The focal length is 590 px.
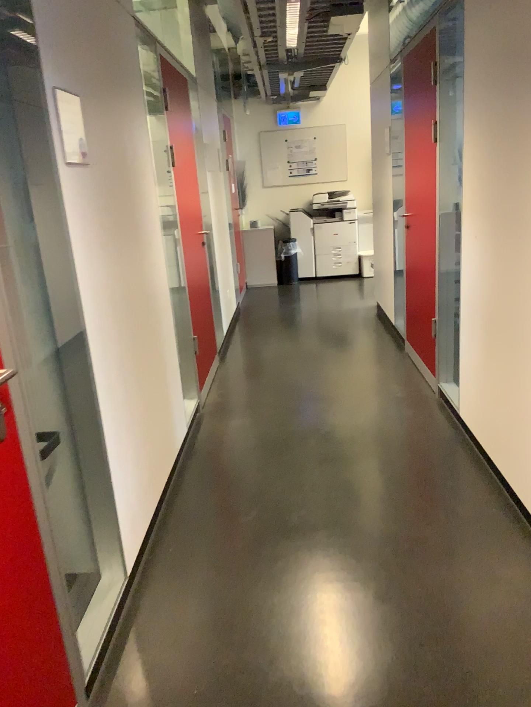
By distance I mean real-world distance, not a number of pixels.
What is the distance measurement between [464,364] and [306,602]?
4.46ft

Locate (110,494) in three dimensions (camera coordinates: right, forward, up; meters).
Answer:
(-0.52, 1.97, -0.50)

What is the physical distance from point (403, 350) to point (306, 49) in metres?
2.43

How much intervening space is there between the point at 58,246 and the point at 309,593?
1.43 m

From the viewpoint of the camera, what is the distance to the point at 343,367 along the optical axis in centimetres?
437

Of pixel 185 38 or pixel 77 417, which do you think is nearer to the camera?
pixel 77 417

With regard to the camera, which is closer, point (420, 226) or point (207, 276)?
point (420, 226)

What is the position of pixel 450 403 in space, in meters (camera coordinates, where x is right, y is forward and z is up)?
(1.10, 3.48, -0.34)

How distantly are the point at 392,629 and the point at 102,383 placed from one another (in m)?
1.22

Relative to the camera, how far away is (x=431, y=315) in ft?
12.0

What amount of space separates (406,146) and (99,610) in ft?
11.2

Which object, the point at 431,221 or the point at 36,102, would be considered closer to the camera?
the point at 36,102

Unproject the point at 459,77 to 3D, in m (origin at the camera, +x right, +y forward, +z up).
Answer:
(0.94, 2.84, 1.30)

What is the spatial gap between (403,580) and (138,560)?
994 mm

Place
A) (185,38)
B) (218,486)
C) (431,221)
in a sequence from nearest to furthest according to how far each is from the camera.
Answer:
1. (218,486)
2. (431,221)
3. (185,38)

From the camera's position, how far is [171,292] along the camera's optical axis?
3494mm

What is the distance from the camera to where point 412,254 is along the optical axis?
405 cm

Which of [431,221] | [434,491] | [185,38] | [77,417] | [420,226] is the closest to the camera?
[77,417]

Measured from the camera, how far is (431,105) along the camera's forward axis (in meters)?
3.48

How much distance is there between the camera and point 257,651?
5.95ft

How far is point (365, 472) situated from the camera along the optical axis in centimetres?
284

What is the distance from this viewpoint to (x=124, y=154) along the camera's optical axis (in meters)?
2.41

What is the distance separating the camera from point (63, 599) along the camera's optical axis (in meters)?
1.68
